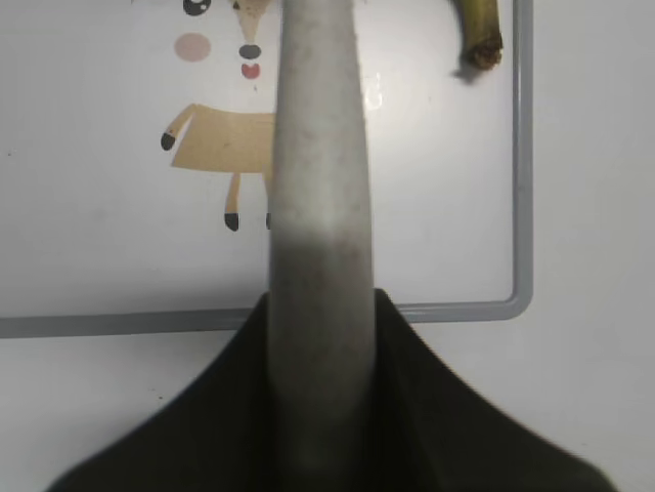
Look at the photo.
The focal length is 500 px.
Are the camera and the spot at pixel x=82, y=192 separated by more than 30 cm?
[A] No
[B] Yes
A
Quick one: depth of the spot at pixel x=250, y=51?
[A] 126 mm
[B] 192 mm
B
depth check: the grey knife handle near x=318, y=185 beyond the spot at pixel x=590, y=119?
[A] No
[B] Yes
A
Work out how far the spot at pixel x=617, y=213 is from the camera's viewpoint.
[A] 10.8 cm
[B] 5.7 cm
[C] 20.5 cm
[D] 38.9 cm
C
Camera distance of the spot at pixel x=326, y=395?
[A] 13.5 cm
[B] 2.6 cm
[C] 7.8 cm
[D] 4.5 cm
C
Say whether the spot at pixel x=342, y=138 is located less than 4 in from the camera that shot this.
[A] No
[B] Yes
B
